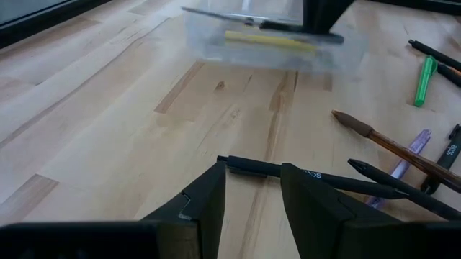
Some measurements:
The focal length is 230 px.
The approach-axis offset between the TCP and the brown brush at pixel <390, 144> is 4 inches.
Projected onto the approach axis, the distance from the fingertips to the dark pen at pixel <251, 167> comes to 3 inches.
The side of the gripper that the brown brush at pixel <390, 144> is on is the right.
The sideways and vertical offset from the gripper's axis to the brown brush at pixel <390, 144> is 5 inches right and 1 inch down.
